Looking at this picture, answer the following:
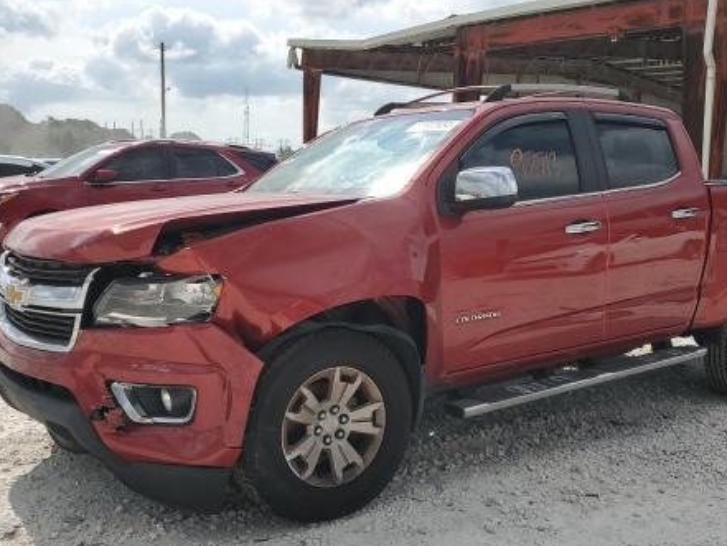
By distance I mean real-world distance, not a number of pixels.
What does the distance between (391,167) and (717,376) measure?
273 centimetres

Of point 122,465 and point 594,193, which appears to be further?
point 594,193

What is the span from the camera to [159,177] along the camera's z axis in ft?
35.0

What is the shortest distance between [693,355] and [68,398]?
363cm

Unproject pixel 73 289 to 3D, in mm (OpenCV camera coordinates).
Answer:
(-1131, 67, 3368)

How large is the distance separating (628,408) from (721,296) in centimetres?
90

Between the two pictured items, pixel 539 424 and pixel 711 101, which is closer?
pixel 539 424

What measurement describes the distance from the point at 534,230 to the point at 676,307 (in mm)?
1325

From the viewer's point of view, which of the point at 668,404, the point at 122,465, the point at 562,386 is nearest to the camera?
the point at 122,465

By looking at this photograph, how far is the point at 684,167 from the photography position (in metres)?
4.98

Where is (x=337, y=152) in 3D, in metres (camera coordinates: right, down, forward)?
(-0.14, -0.66, 4.71)

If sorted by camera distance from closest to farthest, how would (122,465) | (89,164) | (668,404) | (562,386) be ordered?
(122,465)
(562,386)
(668,404)
(89,164)

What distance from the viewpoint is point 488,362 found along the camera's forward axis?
407 cm

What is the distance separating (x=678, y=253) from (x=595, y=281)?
2.40 ft

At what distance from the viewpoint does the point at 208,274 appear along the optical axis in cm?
321

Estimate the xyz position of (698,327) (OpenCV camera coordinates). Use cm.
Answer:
(207, 33, 507)

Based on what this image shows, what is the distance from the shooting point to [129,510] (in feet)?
12.0

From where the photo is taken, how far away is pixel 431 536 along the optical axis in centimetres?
342

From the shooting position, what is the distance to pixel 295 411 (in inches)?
133

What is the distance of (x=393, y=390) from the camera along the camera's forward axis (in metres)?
3.57

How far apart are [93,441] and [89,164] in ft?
25.8

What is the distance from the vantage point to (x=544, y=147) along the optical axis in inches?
173

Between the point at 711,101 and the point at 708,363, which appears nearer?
the point at 708,363
